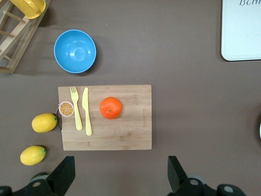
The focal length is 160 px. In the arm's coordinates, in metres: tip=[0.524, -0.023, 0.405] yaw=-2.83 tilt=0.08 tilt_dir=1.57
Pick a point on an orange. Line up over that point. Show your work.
Orange: pixel (111, 108)
Going straight down, the gripper lands at: (131, 98)
Offset right in the picture ≈ -0.063 m
Offset up in the picture ≈ -0.020 m
Picture right, in the arm's axes = (cos(yaw), sin(yaw)) = (cos(-2.83), sin(-2.83)) = (-0.952, -0.307)
Picture up, in the arm's axes = (-sin(yaw), cos(yaw)) = (0.307, -0.952)
Move = offset right × picture right + offset up × picture up = -0.063 × (-0.952, -0.307) + (-0.020) × (0.307, -0.952) = (0.054, 0.038) m
Target = tip + move = (0.524, -0.023) + (0.054, 0.038) = (0.578, 0.015) m
Length of the move = √(0.054² + 0.038²) = 0.066 m
Lined up before moving (within 0.02 m)? 0.066 ≥ 0.02, so no
